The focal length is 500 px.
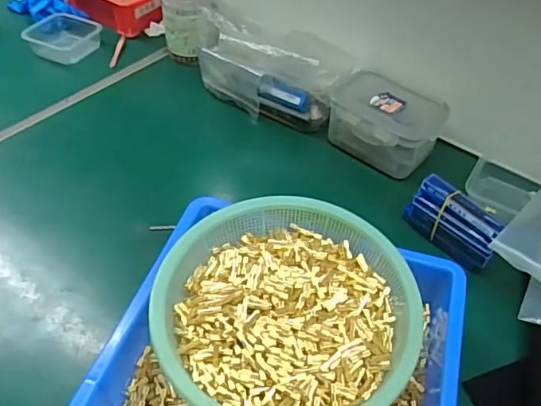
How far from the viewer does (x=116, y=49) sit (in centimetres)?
72.7

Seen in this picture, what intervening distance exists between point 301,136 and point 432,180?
7.62 inches

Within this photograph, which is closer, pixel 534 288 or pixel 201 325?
pixel 201 325

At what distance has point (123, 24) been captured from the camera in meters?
0.746

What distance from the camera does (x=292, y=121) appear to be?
644mm

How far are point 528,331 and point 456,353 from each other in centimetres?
11.6

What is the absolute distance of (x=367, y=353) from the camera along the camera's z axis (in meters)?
0.347

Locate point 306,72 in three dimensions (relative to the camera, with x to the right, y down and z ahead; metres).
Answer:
(0.045, -0.161, 0.629)

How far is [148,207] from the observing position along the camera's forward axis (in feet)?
1.745

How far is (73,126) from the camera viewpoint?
23.75 inches

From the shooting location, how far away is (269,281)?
0.357 metres

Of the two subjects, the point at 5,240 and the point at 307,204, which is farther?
the point at 5,240

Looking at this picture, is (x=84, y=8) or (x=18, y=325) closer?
(x=18, y=325)

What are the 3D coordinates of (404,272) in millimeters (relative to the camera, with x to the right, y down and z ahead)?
(102, 53, 375)

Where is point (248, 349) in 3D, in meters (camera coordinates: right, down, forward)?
(-0.014, 0.096, 0.326)

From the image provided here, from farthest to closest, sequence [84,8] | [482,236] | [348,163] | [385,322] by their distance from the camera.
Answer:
1. [84,8]
2. [348,163]
3. [482,236]
4. [385,322]

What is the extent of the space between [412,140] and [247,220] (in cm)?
22.3

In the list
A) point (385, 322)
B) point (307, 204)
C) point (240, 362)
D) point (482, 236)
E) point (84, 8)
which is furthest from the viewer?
point (84, 8)

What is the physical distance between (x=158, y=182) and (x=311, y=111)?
21.0 centimetres

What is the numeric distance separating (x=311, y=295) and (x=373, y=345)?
57 millimetres

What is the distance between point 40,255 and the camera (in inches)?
19.03

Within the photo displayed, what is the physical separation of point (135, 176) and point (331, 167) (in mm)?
225

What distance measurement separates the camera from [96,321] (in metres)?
0.440
